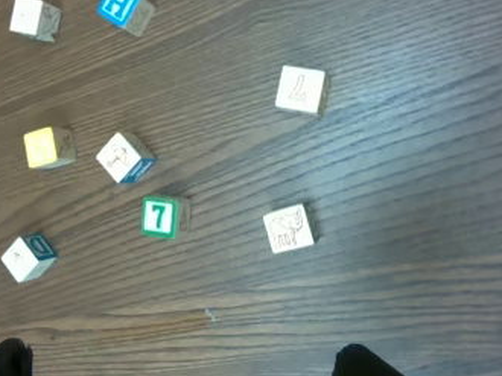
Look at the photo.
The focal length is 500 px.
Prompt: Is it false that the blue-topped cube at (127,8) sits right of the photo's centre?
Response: Yes.

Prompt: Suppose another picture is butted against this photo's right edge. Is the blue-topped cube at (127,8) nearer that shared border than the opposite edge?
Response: No.

